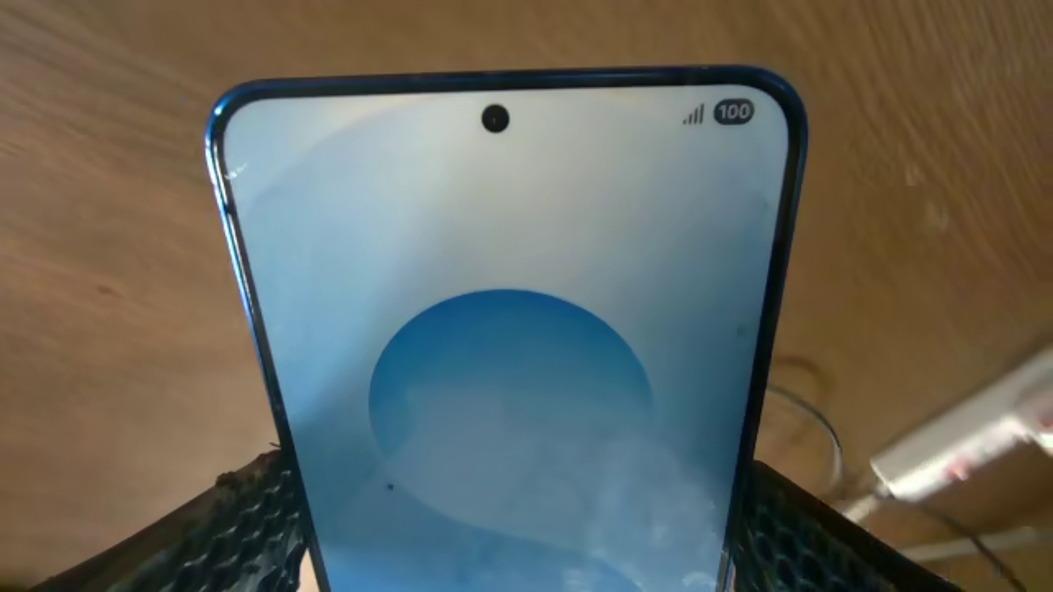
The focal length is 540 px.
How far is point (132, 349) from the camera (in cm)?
22.3
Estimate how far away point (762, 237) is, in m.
0.069
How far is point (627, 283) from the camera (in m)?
0.073
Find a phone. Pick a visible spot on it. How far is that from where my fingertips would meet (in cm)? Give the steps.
Where the fingertips would meet: at (521, 486), depth ≈ 9.5 cm
Phone: at (510, 231), depth ≈ 7.1 cm
Ahead = object depth − fingertip depth = 7.1 − 9.5 = -2.4 cm
Right of the fingertips ≈ -0.1 cm
Down from the fingertips ≈ -4.2 cm
Distance = √(ahead² + right² + down²) = √((-2.4)² + (-0.1)² + (-4.2)²) = 4.8 cm
